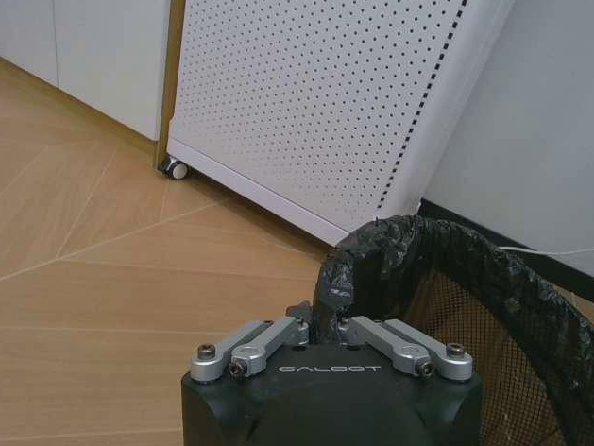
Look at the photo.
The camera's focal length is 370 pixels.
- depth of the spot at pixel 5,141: 85.5 cm.
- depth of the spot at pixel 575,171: 87.8 cm.
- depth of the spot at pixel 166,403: 43.1 cm.
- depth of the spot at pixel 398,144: 60.1 cm.
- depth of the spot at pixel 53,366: 43.3 cm.
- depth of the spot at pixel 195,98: 80.2 cm.
